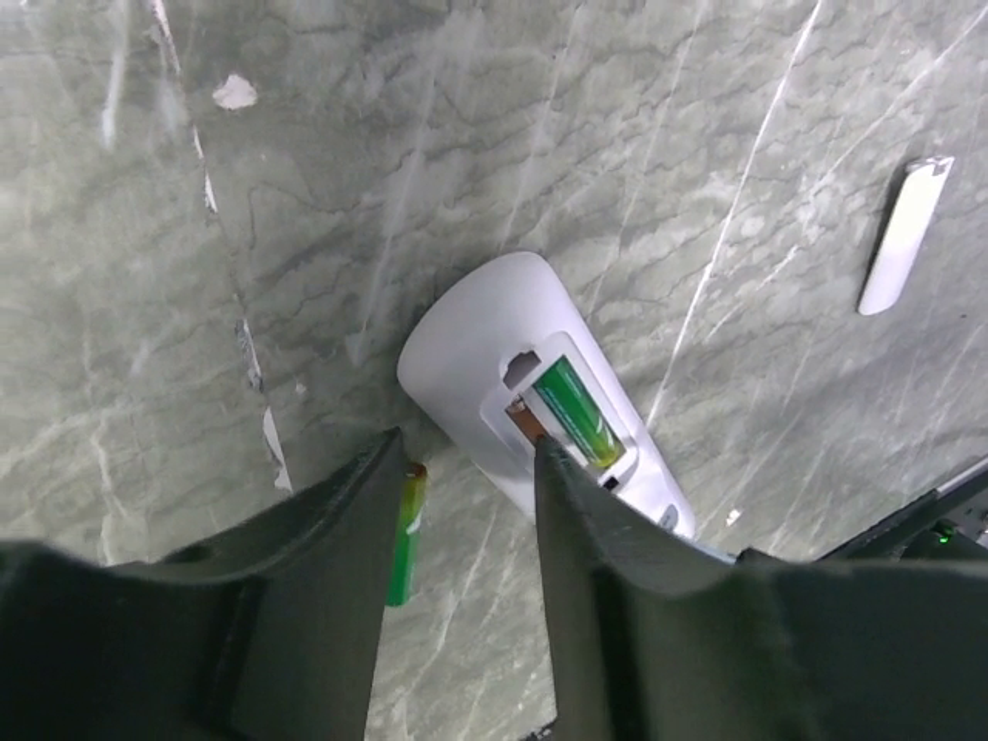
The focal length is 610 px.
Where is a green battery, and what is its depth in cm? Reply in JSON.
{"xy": [561, 386], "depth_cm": 14.9}
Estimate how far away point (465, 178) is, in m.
0.135
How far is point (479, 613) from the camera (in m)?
0.204
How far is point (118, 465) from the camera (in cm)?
12.4
